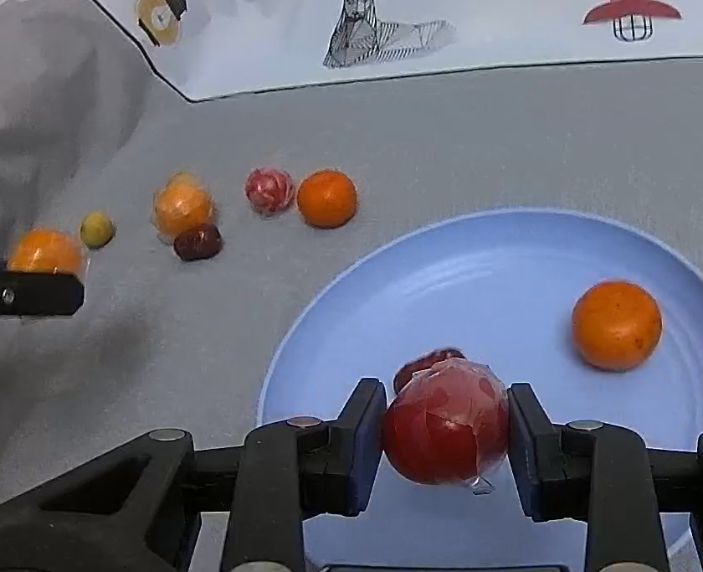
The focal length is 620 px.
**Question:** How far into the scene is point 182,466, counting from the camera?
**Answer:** approx. 0.091 m

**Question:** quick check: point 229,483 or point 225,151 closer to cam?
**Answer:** point 229,483

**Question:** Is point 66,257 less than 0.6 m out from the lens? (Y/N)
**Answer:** Y

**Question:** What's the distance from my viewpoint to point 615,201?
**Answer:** approx. 0.322 m

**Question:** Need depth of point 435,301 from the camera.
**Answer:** approx. 0.306 m

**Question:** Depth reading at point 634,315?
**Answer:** approx. 0.232 m

